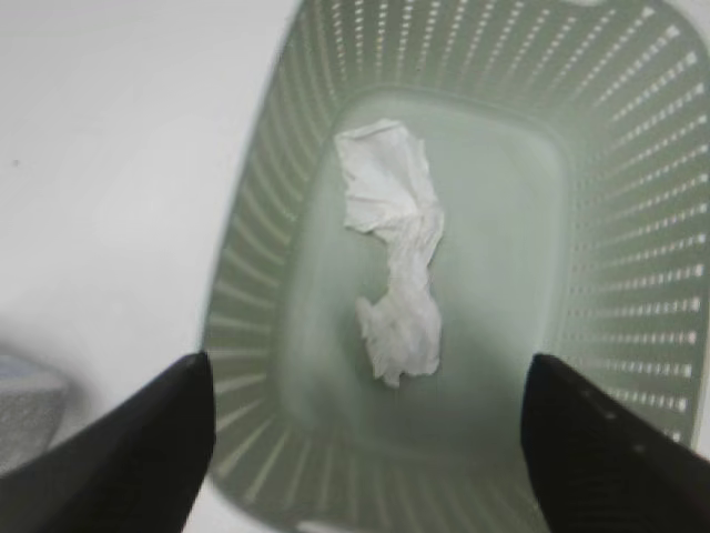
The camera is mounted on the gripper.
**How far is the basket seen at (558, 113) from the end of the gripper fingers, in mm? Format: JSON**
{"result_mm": 197}

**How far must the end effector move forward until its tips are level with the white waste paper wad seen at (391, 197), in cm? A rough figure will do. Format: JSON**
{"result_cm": 15}

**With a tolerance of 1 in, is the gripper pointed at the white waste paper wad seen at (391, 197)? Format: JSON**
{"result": true}

